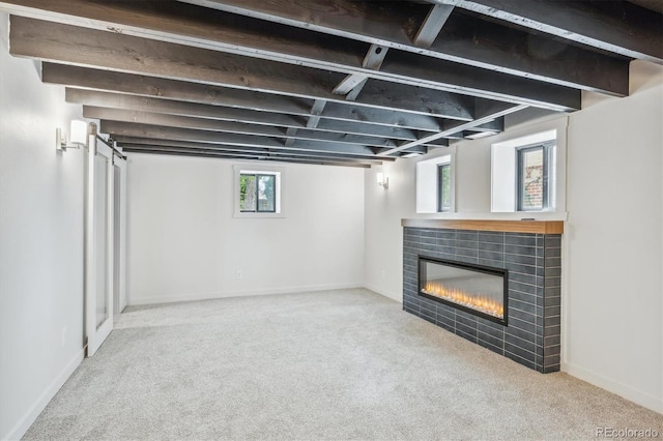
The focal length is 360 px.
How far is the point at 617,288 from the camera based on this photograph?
2.66 meters

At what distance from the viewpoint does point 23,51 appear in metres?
2.00

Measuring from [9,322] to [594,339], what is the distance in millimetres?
3969

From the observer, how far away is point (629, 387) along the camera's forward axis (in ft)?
8.46

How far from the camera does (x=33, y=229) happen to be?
2318 mm

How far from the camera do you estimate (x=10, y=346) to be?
204cm

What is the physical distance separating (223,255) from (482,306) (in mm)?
3901

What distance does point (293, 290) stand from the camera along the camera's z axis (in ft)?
20.4

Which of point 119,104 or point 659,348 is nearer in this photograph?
point 659,348

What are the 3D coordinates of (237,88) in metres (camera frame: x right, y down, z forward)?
(-0.67, -0.94, 2.58)

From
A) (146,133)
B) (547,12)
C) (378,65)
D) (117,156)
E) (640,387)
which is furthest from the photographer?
(117,156)

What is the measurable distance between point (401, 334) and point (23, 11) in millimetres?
3860

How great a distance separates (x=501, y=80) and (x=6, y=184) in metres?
3.14

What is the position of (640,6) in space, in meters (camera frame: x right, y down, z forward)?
(1.67, -1.15, 1.94)

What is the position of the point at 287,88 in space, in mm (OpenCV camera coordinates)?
(-303, -908, 2479)

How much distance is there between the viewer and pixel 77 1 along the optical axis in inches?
63.1

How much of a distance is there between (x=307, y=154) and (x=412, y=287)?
235 centimetres

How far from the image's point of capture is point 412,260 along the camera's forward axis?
15.9ft

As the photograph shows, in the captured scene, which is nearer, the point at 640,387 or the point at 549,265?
the point at 640,387

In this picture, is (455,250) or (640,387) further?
(455,250)

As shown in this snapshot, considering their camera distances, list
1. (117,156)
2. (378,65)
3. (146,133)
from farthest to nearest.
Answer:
(117,156), (146,133), (378,65)

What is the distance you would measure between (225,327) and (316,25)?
3.58 meters

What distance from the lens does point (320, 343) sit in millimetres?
3725
